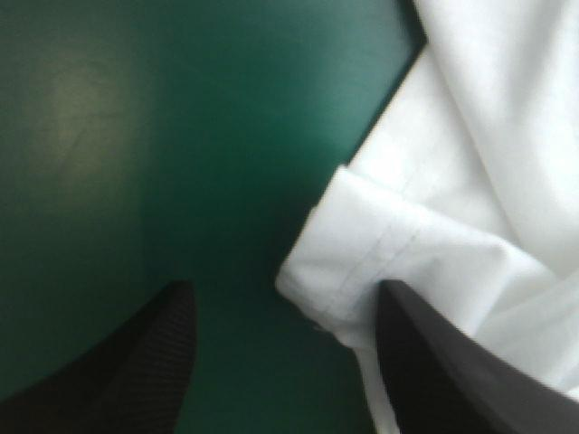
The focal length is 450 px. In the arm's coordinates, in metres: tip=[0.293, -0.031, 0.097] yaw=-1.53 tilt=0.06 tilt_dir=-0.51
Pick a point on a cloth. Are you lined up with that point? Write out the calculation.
Cloth: pixel (455, 201)
Spot straight below the gripper: (290, 297)
Error right in the image ~ 0.047 m
Error up in the image ~ 0.025 m
Image right, in the arm's axes = (cos(yaw), sin(yaw)) = (cos(-1.53), sin(-1.53)) = (0.041, -0.999)
Image up, in the arm's axes = (-sin(yaw), cos(yaw)) = (0.999, 0.041)
Move = error right * image right + error up * image up = 0.047 * (0.041, -0.999) + 0.025 * (0.999, 0.041) = (0.027, -0.046) m
New position = tip + move = (0.293, -0.031) + (0.027, -0.046) = (0.320, -0.077) m
Length of the move = sqrt(0.027**2 + (-0.046)**2) = 0.053 m
Lined up (within 0.02 m)? 0.053 >= 0.02, so no
